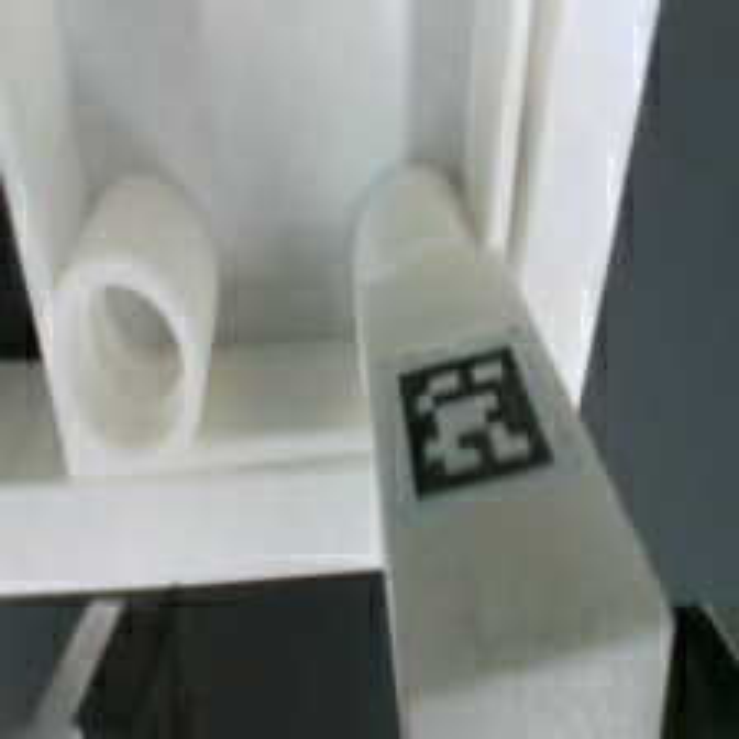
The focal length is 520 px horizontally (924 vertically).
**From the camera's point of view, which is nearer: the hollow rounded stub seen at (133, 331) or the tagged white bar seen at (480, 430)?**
The tagged white bar sits closer.

